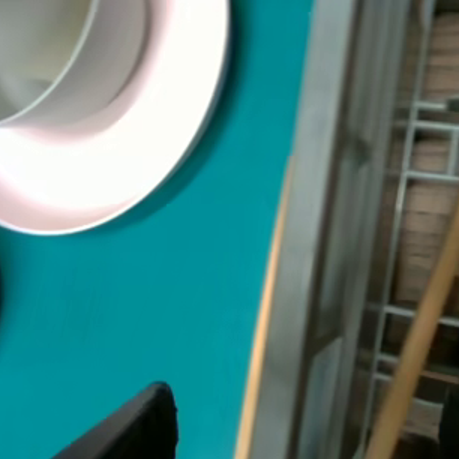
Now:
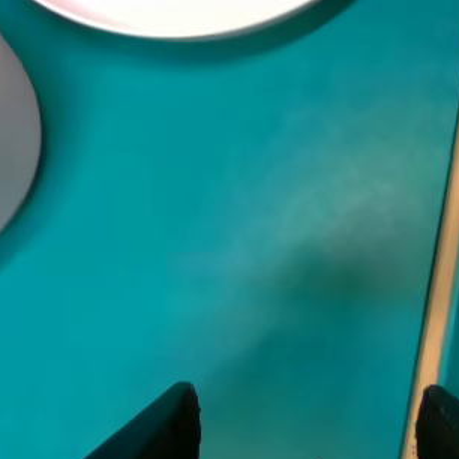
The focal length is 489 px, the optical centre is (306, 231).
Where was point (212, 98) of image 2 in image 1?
[100, 259]
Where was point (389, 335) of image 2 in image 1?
[216, 454]
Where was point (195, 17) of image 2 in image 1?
[79, 203]
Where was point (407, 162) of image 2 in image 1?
[232, 319]
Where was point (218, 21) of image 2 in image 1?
[93, 208]
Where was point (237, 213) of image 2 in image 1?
[117, 350]
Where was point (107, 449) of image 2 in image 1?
on the gripper
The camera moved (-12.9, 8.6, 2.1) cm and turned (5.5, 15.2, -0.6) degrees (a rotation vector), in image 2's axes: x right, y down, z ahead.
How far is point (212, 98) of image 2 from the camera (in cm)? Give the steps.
Same point in image 1: (100, 259)
Lens distortion: small
Corrected for the turn = (100, 259) rotated by (-5.5, -15.2, 0.6) degrees = (-81, 312)
Disparity in x = -81 - 212 = -293 px
Pixels from centre = -81 - 306 = -387 px
Depth = (focal length * move right - pixels from centre * move ahead) / disparity = (489 * (-12.9) - (-387) * 2.1) / (-293) = (-6308.1 - (-812.7)) / (-293) = -5495.4 / (-293) = 18.8 cm
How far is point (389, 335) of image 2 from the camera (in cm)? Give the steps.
Same point in image 1: (216, 454)
Lens distortion: small
Corrected for the turn = (216, 454) rotated by (-5.5, -15.2, 0.6) degrees = (59, 537)
Disparity in x = 59 - 389 = -330 px
Pixels from centre = 59 - 306 = -247 px
Depth = (focal length * move right - pixels from centre * move ahead) / disparity = (489 * (-12.9) - (-247) * 2.1) / (-330) = (-6308.1 - (-518.7)) / (-330) = -5789.4 / (-330) = 17.5 cm
